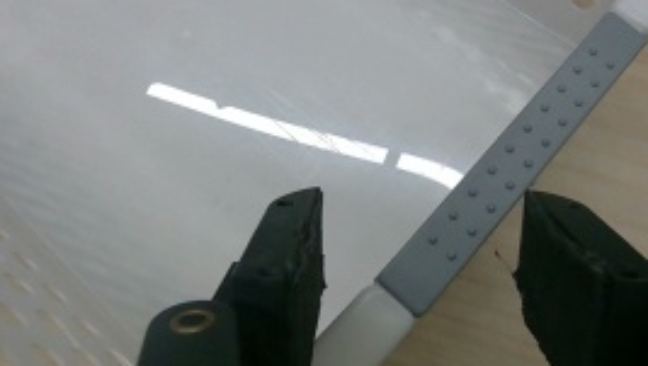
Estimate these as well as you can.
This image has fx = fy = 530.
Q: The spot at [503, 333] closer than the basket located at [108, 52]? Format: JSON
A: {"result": true}
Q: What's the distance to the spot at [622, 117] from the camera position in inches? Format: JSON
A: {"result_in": 7.6}
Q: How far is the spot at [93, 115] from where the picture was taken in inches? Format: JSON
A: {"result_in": 8.6}
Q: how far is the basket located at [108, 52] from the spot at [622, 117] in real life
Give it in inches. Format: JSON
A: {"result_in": 8.2}
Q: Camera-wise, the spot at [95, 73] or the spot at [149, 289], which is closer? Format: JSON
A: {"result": "spot at [149, 289]"}
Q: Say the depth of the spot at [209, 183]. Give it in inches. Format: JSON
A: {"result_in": 7.9}
